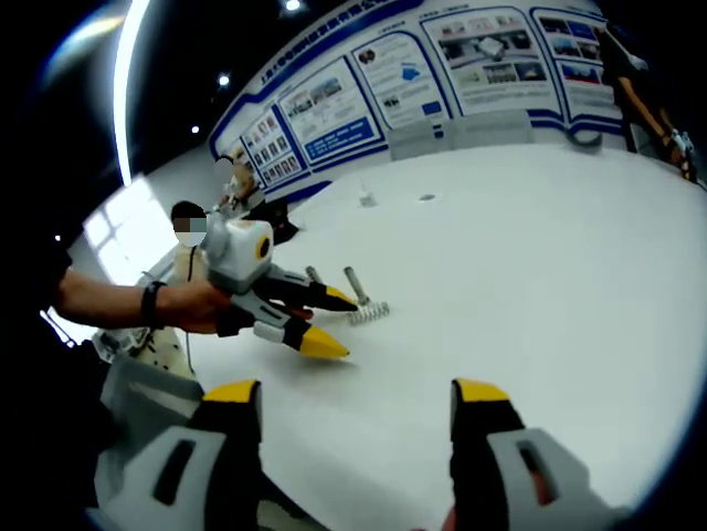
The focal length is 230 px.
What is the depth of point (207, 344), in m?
0.39
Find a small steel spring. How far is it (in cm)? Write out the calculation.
Location: (371, 312)
Edge pixels: (349, 319), (388, 306)
Span in the image = √((388 − 349)² + (319 − 306)²) = 41 px
Real span ≈ 5.3 cm
Distance = focal length × real span / span in the image = 230 × 5.3 / 41 = 29.7 cm
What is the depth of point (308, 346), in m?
0.21
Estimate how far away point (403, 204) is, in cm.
55.4
